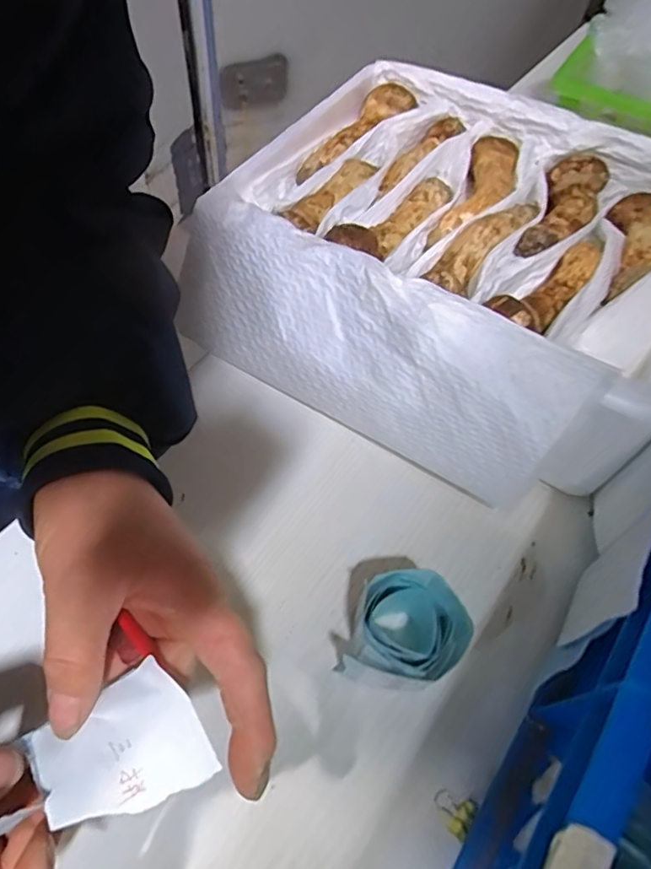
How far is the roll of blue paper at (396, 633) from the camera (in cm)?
28.4
